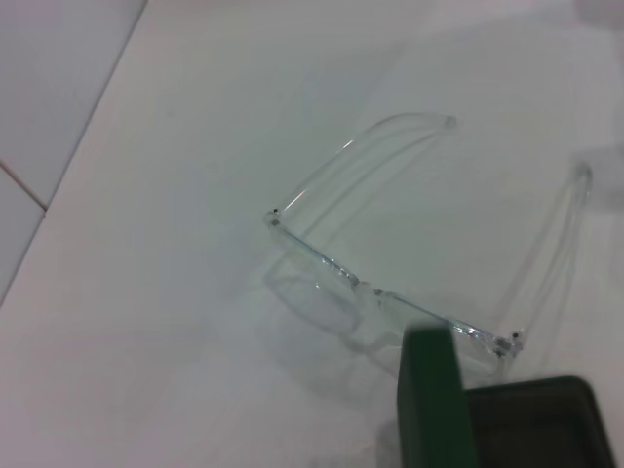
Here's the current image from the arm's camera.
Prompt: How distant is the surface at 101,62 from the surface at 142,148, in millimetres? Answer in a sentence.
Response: In the real scene, the surface at 142,148 and the surface at 101,62 are separated by 126 mm, point to point.

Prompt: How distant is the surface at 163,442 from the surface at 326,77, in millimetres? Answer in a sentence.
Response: In the real scene, the surface at 326,77 and the surface at 163,442 are separated by 288 mm, point to point.

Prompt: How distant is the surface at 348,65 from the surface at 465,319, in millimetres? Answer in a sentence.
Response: In the real scene, the surface at 465,319 and the surface at 348,65 are separated by 239 mm, point to point.

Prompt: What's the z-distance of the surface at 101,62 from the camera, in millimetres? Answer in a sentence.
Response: From the lens, the surface at 101,62 is about 545 mm away.

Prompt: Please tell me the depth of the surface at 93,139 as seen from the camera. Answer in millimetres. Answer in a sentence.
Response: Along the camera's viewing axis, the surface at 93,139 is 502 mm out.

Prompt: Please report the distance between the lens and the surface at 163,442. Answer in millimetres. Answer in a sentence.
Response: Along the camera's viewing axis, the surface at 163,442 is 313 mm out.

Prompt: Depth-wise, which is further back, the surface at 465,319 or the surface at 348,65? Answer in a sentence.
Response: For the surface at 465,319 versus the surface at 348,65, the deeper object is the surface at 348,65.

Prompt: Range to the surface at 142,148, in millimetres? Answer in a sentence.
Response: The range from the camera to the surface at 142,148 is 474 mm.

